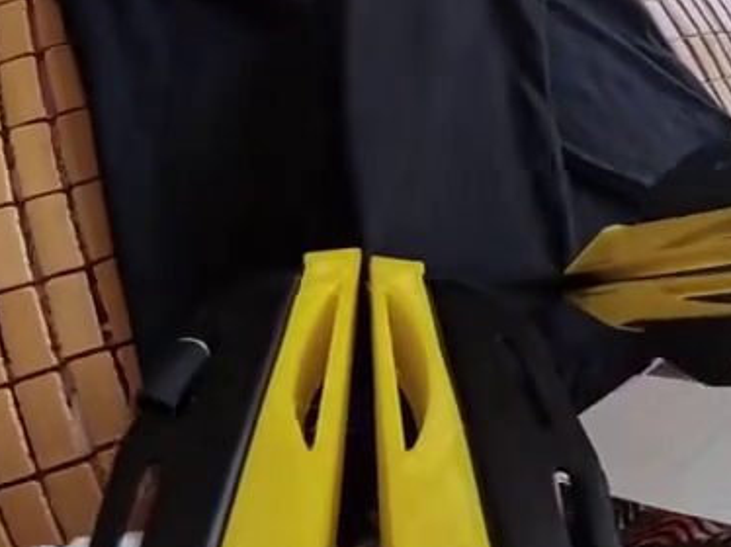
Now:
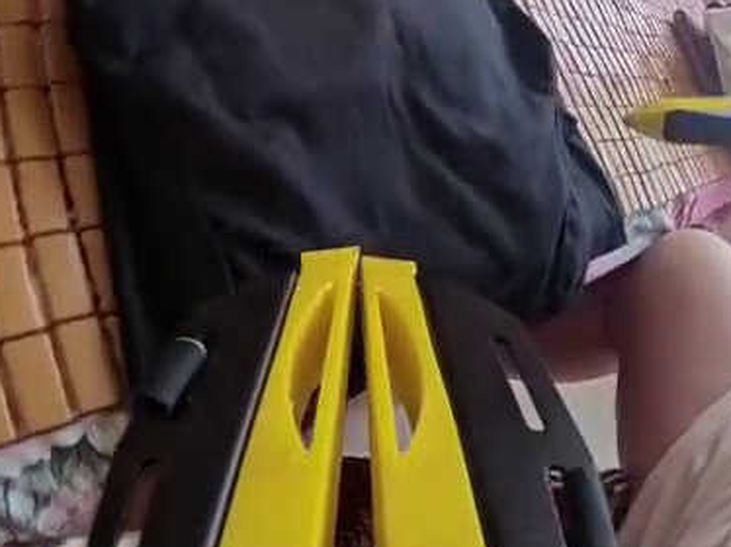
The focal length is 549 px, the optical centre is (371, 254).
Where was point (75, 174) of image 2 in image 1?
[103, 283]
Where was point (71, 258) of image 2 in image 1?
[107, 381]
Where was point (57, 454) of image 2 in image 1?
out of view
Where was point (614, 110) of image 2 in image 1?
out of view
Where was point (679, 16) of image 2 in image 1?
out of view
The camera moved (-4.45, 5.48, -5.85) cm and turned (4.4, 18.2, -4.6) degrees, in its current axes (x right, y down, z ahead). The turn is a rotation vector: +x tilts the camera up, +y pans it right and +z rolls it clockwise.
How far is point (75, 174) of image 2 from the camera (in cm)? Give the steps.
Match in image 1: (103, 283)
Lens distortion: too large to triangulate
Depth by eye ~ 23.4 cm
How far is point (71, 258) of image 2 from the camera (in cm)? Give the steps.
Match in image 1: (107, 381)
Lens distortion: too large to triangulate
Depth by eye ~ 22.1 cm
